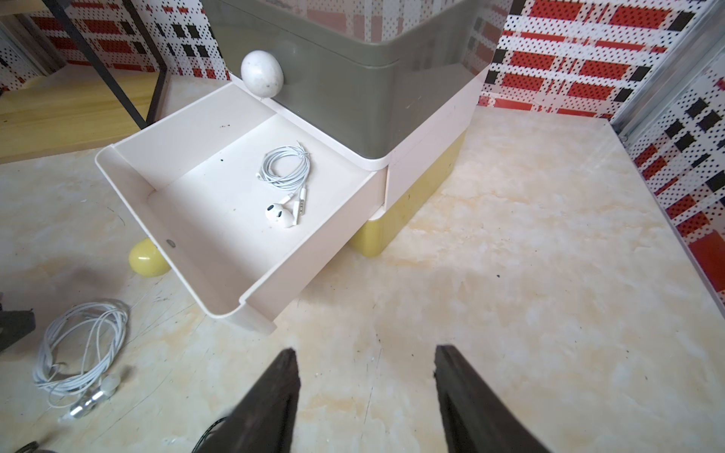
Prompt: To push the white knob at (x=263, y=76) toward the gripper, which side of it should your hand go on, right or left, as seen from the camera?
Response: left

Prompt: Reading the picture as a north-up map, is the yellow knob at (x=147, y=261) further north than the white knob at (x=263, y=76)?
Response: no

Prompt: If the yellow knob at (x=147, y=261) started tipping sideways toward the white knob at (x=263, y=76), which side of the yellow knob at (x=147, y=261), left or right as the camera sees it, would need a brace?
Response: right

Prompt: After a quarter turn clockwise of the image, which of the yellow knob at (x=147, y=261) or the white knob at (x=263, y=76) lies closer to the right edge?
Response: the white knob

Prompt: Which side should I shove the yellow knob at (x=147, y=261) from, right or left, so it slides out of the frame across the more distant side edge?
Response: left

